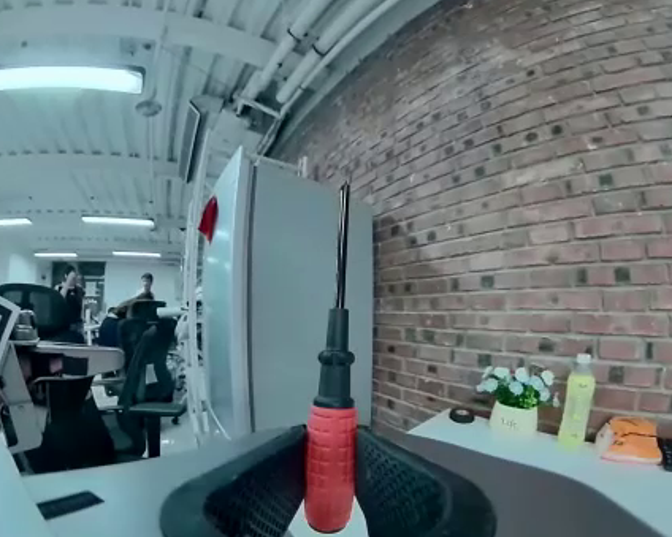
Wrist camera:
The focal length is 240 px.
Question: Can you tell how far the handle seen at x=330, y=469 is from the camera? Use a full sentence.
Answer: The handle seen at x=330, y=469 sits 8.1 cm from the camera.

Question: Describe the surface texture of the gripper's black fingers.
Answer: The black fingers have a fine, mesh-like textured surface.

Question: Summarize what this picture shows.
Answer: A gripper holds a red and black screwdriver upright in an office, with a tall cabinet, a brick wall, and a white table with flowers and a bottle behind it.

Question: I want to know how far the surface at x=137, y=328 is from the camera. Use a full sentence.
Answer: Measured from the camera, the surface at x=137, y=328 is 139.6 cm away.

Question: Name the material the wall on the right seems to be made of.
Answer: Brick

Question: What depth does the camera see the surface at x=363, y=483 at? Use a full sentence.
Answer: The surface at x=363, y=483 lies at roughly 7.9 cm from the camera.

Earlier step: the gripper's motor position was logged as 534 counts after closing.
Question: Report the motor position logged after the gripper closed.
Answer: The logged motor position was 534 counts.

